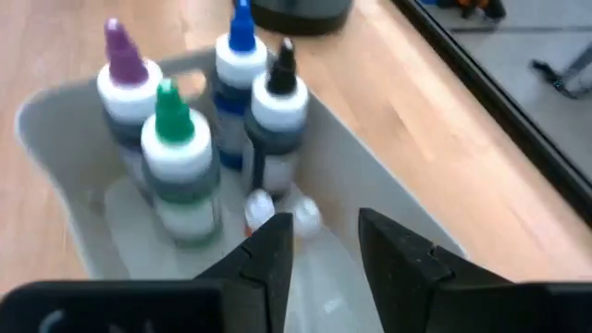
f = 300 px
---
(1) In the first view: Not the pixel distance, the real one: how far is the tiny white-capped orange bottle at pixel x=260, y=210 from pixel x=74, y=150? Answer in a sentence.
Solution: The estimated distance from pixel x=74, y=150 to the tiny white-capped orange bottle at pixel x=260, y=210 is 10.9 cm.
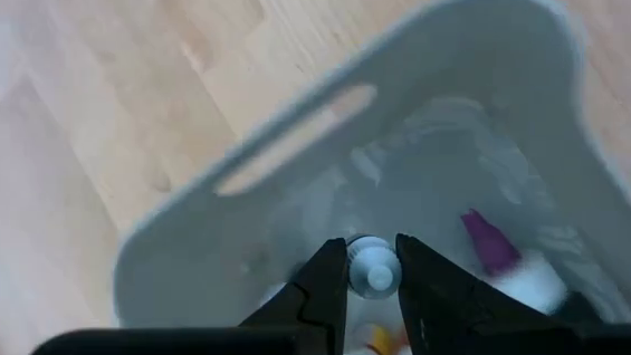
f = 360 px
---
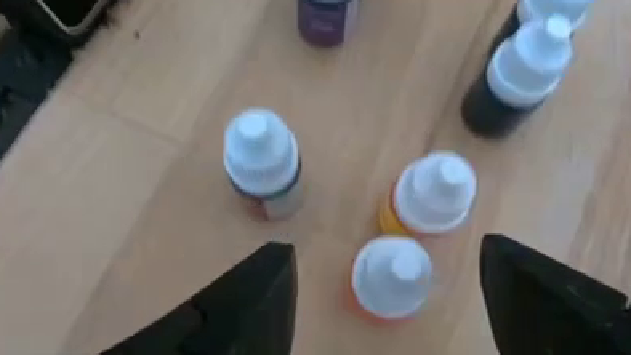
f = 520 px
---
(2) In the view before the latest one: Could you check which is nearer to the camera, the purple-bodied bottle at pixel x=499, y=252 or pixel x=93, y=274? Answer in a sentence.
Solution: Of the purple-bodied bottle at pixel x=499, y=252 and pixel x=93, y=274, the camera is closer to the purple-bodied bottle at pixel x=499, y=252.
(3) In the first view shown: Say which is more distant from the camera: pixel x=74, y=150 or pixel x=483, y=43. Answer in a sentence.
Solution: Between pixel x=74, y=150 and pixel x=483, y=43, the object deeper in the scene is pixel x=483, y=43.
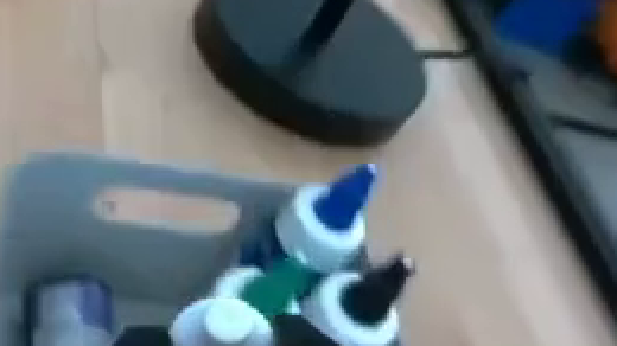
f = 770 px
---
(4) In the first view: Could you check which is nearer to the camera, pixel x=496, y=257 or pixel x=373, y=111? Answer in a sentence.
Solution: Comparing how far pixel x=496, y=257 and pixel x=373, y=111 are from the camera, the nearer is pixel x=496, y=257.
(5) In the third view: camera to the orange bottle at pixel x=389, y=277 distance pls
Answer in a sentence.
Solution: The camera's distance to the orange bottle at pixel x=389, y=277 comes out to 10.9 cm.
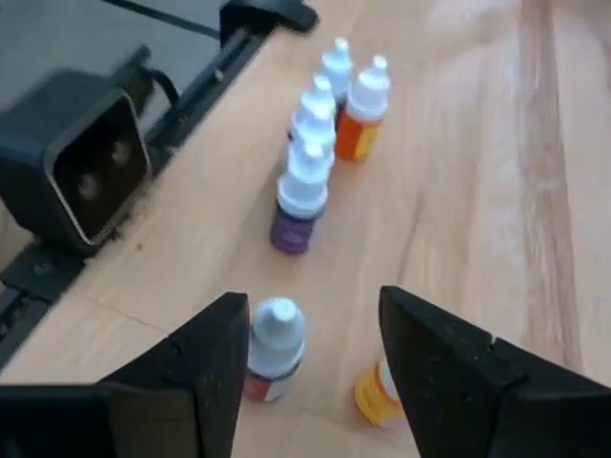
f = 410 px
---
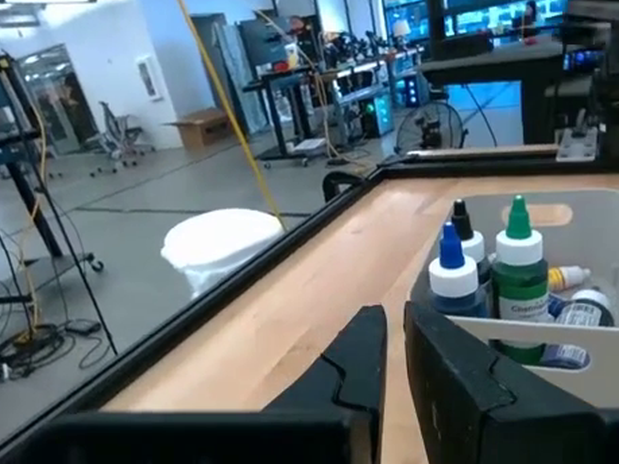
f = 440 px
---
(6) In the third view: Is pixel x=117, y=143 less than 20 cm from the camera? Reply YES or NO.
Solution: YES
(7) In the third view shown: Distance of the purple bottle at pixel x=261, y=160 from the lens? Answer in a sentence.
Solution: Seen from the camera, the purple bottle at pixel x=261, y=160 lies at a depth of 11.2 cm.
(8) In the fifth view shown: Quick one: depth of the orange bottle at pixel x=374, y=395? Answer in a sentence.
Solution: Seen from the camera, the orange bottle at pixel x=374, y=395 lies at a depth of 12.3 cm.
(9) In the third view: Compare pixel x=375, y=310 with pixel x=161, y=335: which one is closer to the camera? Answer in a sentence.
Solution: Comparing pixel x=375, y=310 with pixel x=161, y=335, the nearer to the camera is pixel x=161, y=335.
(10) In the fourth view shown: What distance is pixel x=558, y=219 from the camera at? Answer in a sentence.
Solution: From the lens, pixel x=558, y=219 is about 53.1 cm away.
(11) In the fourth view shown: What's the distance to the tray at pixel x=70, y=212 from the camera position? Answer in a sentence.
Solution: The range from the camera to the tray at pixel x=70, y=212 is 25.9 cm.
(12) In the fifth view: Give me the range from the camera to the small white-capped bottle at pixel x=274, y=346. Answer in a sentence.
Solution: Looking through the camera, the small white-capped bottle at pixel x=274, y=346 is about 10.5 cm away.
